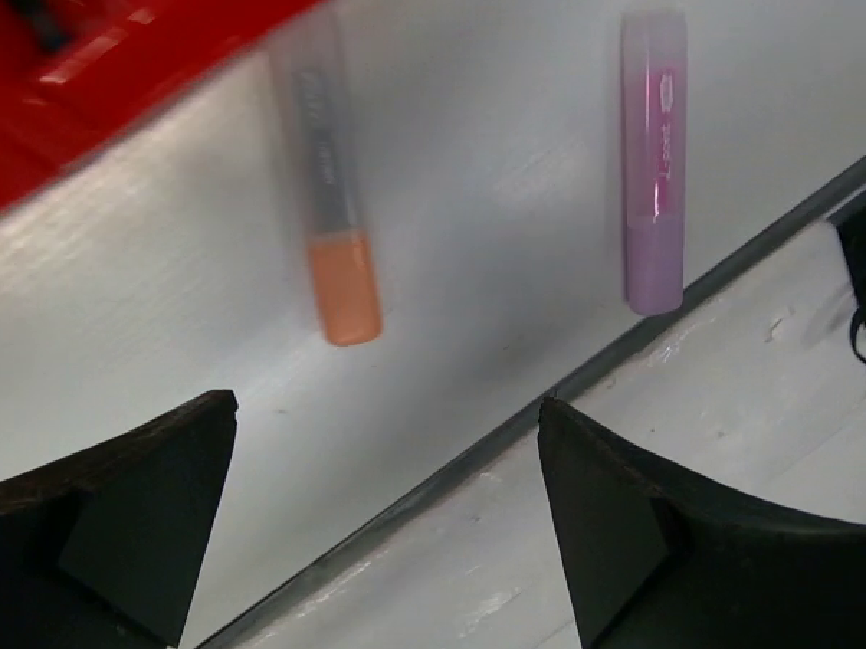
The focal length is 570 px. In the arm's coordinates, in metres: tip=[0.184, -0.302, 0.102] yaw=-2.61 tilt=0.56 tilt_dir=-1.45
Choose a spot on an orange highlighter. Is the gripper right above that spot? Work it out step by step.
Orange highlighter: pixel (337, 253)
Going straight down, the gripper lands at: (343, 318)
Error right in the picture ~ -0.001 m
Error up in the picture ~ 0.025 m
Picture right, in the arm's axes = (cos(yaw), sin(yaw)) = (cos(-2.61), sin(-2.61)) = (-0.862, -0.507)
Picture up, in the arm's axes = (-sin(yaw), cos(yaw)) = (0.507, -0.862)
Move = error right * picture right + error up * picture up = -0.001 * (-0.862, -0.507) + 0.025 * (0.507, -0.862) = (0.014, -0.021) m
Goal = tip + move = (0.184, -0.302) + (0.014, -0.021) = (0.198, -0.323) m
Length of the move = sqrt(0.014**2 + (-0.021)**2) = 0.025 m
Lined up (within 0.02 m)? 0.025 >= 0.02, so no
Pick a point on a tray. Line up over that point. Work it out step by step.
Tray: pixel (32, 111)
Going straight down, the gripper lands at: (343, 318)
Error right in the picture ~ -0.082 m
Error up in the picture ~ 0.073 m
Picture right, in the arm's axes = (cos(yaw), sin(yaw)) = (cos(-2.61), sin(-2.61)) = (-0.862, -0.507)
Picture up, in the arm's axes = (-sin(yaw), cos(yaw)) = (0.507, -0.862)
Move = error right * picture right + error up * picture up = -0.082 * (-0.862, -0.507) + 0.073 * (0.507, -0.862) = (0.108, -0.021) m
Goal = tip + move = (0.184, -0.302) + (0.108, -0.021) = (0.292, -0.323) m
Length of the move = sqrt(0.108**2 + (-0.021)**2) = 0.110 m
Lined up before moving (within 0.02 m)? 0.110 >= 0.02, so no
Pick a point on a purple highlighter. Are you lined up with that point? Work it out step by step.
Purple highlighter: pixel (653, 167)
Going straight down, the gripper lands at: (343, 318)
Error right in the picture ~ 0.125 m
Error up in the picture ~ 0.055 m
Picture right, in the arm's axes = (cos(yaw), sin(yaw)) = (cos(-2.61), sin(-2.61)) = (-0.862, -0.507)
Picture up, in the arm's axes = (-sin(yaw), cos(yaw)) = (0.507, -0.862)
Move = error right * picture right + error up * picture up = 0.125 * (-0.862, -0.507) + 0.055 * (0.507, -0.862) = (-0.080, -0.111) m
Goal = tip + move = (0.184, -0.302) + (-0.080, -0.111) = (0.104, -0.413) m
Length of the move = sqrt((-0.080)**2 + (-0.111)**2) = 0.137 m
Lined up (within 0.02 m)? 0.137 >= 0.02, so no
